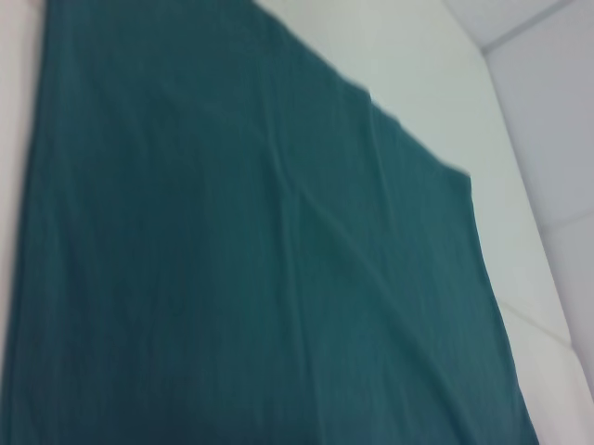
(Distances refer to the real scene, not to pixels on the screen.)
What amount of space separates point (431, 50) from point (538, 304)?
38.1cm

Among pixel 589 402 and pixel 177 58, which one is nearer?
pixel 177 58

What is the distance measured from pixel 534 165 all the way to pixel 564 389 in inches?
16.00

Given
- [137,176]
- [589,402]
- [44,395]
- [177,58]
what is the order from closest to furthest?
[44,395] < [137,176] < [177,58] < [589,402]

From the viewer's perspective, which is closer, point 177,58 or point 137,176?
point 137,176

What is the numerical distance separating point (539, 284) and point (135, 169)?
671 millimetres

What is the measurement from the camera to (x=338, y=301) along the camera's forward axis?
37.9cm

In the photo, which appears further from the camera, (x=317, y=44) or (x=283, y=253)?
(x=317, y=44)

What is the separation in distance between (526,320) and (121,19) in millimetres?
573

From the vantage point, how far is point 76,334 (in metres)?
0.221

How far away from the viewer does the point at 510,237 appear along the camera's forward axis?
767mm

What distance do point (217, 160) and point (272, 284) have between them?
0.264 ft

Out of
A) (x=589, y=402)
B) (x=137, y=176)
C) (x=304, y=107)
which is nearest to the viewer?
(x=137, y=176)

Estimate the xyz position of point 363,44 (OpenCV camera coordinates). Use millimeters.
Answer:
(77, -196, 608)

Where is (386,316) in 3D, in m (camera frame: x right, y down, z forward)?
(0.071, 0.067, 0.422)

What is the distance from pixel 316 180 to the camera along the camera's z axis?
1.374 feet

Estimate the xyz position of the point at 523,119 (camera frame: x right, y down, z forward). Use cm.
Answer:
(40.3, -18.8, 99.0)

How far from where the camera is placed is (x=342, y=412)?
339 millimetres

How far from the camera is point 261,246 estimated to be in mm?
338

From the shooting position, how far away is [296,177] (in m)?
0.399

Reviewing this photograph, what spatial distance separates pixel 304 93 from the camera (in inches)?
17.89

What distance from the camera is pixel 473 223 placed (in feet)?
2.120
